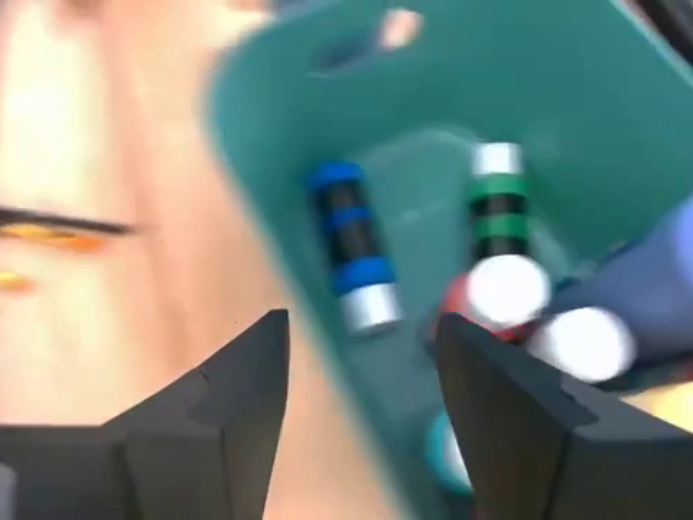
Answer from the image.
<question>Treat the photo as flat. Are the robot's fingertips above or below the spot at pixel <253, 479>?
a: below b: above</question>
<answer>b</answer>
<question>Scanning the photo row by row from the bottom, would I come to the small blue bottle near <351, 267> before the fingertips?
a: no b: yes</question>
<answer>a</answer>
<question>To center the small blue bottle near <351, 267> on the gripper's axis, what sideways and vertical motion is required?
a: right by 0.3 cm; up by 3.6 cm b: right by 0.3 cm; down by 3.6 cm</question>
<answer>b</answer>
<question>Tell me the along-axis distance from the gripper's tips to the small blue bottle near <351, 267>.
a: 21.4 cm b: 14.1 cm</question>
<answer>b</answer>
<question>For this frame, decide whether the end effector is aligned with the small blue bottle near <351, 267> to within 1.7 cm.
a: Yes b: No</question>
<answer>b</answer>
